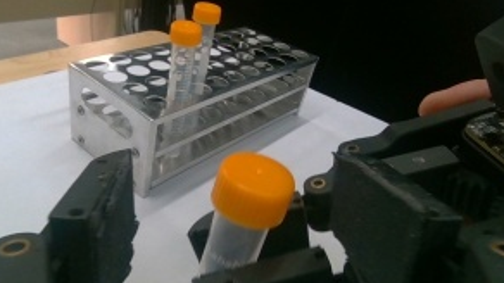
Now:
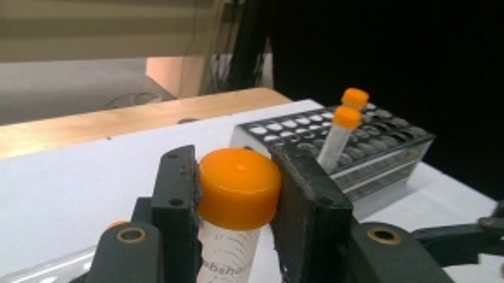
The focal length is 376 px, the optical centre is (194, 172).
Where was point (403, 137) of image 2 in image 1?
[282, 60]
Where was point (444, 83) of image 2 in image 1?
[350, 14]
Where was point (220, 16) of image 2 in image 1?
out of view
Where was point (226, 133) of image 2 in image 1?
hidden
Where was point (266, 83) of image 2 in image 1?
hidden
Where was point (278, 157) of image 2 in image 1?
moved
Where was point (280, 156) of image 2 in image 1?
moved
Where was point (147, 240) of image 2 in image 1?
on the gripper
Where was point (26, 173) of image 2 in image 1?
out of view
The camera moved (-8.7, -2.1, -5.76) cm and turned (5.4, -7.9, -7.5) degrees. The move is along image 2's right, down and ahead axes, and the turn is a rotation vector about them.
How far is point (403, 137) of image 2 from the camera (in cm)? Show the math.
Match in image 1: (282, 60)
Lens distortion: small
Without the rotation = (282, 60) rotated by (-5.4, 7.9, 7.5) degrees = (348, 109)
Shift in x = 348 - 403 = -55 px
Pixels from centre = 348 - 194 = 154 px
Depth = (focal length * move right - pixels from centre * move ahead) / shift = (376 * (-8.7) - 154 * (-5.76)) / (-55) = (-3271.2 - (-887.04)) / (-55) = -2384.16 / (-55) = 43.3 cm
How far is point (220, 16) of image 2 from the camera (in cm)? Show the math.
Match in image 1: out of view, so can't triangulate
Estimated depth ~ 177.1 cm
